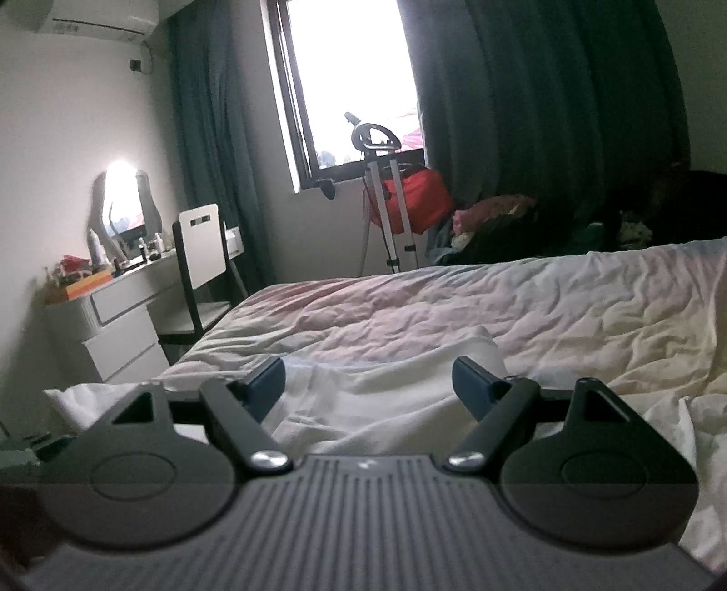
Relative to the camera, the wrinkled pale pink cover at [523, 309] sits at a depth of 1.8ft.
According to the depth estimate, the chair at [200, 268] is 4.7ft from the camera.
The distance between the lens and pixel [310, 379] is 1.4ft.
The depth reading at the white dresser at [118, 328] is 3.4ft.
